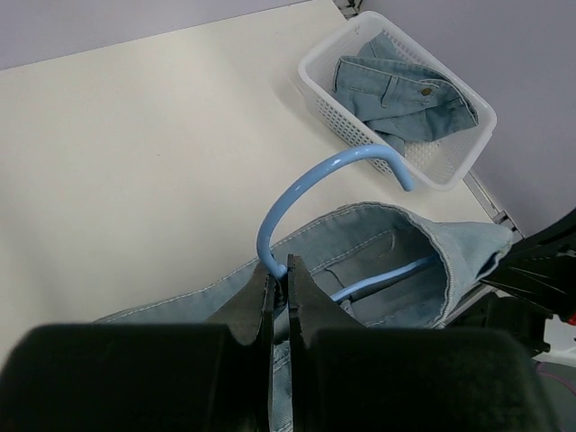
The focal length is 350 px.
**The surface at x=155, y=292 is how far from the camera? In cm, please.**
about 52.5 cm

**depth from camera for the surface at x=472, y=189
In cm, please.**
about 76.8 cm

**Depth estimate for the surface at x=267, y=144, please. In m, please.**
about 0.662 m

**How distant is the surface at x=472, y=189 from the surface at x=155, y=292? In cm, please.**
about 67.6 cm

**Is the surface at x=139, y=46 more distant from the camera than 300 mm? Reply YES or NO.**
YES

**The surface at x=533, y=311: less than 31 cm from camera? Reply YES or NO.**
NO

